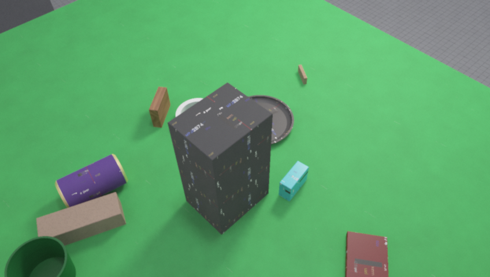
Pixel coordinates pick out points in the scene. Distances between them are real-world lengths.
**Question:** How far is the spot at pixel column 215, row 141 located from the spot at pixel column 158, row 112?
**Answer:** 13.1 inches

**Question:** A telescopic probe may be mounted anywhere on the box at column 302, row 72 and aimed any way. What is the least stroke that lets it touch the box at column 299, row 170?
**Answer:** 10.6 inches

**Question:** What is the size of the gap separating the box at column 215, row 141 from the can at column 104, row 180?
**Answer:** 4.8 inches

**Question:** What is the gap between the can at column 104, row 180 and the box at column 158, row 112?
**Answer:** 5.0 inches

